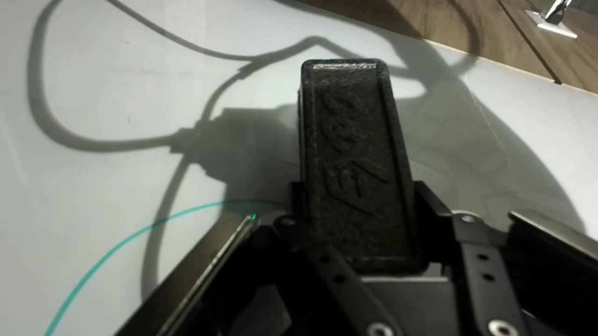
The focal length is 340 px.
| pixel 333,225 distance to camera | 5 inches. |
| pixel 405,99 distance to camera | 13 inches. |
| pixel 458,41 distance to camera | 20 inches. |
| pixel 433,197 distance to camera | 6 inches. |
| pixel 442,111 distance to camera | 13 inches. |
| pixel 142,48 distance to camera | 11 inches. |
